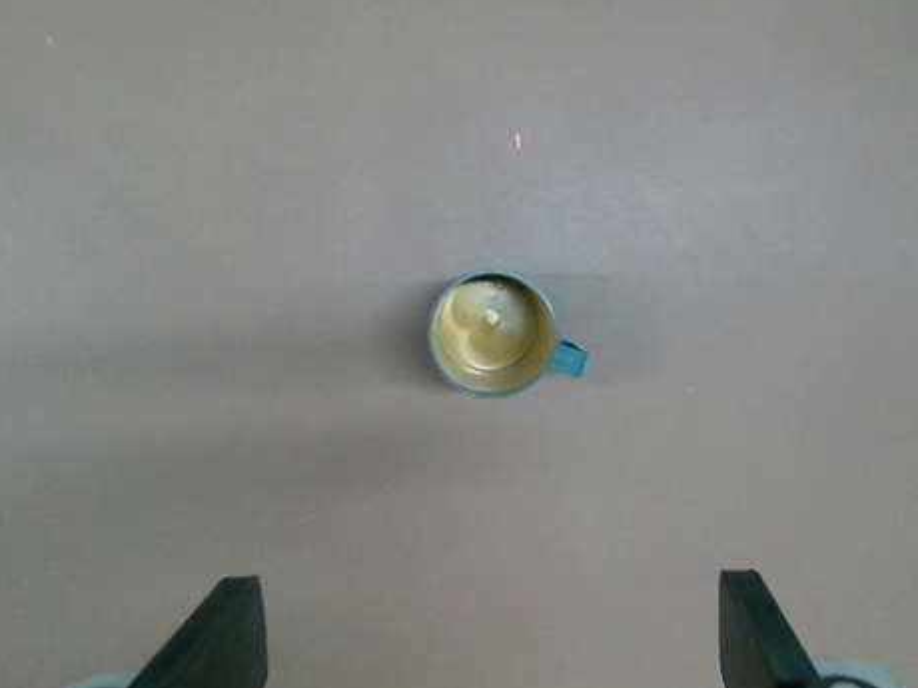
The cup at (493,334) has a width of 9.2 centimetres.
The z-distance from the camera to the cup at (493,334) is 57.8 centimetres.
